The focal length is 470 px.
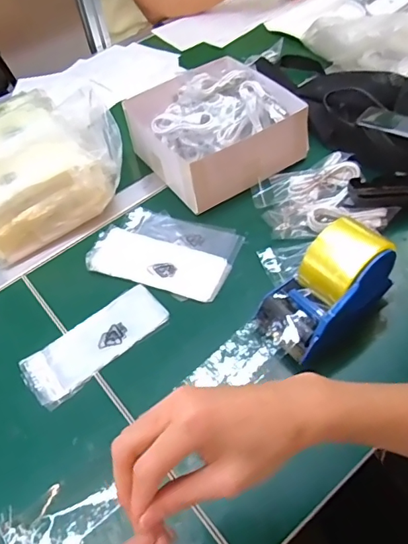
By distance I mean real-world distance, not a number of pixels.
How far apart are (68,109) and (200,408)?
1.652ft

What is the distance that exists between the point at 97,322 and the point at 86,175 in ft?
0.654

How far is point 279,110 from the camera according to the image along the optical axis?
2.335 ft

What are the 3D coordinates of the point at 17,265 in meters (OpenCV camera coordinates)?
(-0.263, -0.010, 0.661)

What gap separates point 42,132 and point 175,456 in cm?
50.7

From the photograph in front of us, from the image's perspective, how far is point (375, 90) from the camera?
781 millimetres

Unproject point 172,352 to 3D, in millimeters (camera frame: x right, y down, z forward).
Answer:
(-37, 92, 545)

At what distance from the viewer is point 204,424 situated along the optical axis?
29.1 centimetres

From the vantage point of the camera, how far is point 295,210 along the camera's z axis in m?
0.635

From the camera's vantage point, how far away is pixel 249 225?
64.7cm

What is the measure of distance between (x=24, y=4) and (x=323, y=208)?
67.28 inches

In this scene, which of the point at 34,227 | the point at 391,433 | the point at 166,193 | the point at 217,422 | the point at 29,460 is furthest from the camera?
the point at 166,193

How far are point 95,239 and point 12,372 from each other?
20.9cm

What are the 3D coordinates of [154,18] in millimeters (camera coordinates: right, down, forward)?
(-122, -620, 1138)

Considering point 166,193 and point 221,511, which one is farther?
point 166,193

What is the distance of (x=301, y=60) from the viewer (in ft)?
2.860

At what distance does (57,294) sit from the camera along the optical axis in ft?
1.998

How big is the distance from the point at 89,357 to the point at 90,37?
0.785 metres

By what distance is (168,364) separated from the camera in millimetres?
536

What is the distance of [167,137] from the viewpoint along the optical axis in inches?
28.74

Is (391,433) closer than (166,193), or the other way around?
(391,433)

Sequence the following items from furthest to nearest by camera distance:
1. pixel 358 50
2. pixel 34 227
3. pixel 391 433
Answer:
1. pixel 358 50
2. pixel 34 227
3. pixel 391 433

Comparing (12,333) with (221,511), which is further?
(12,333)
